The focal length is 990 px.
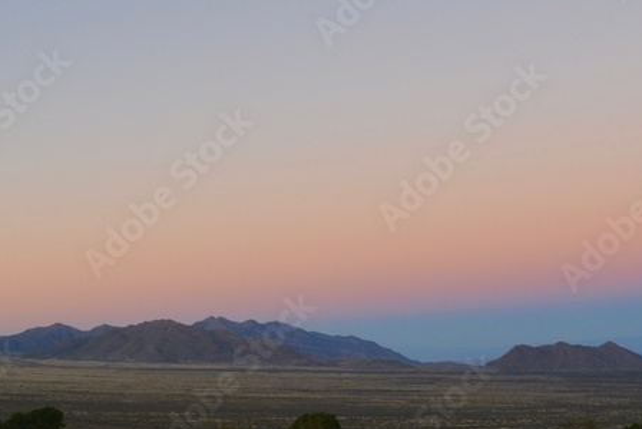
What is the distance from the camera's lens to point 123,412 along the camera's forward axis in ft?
230

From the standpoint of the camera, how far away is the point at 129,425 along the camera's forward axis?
56.9 m

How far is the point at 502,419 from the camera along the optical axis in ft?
262

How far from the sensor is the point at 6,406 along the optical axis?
2784 inches
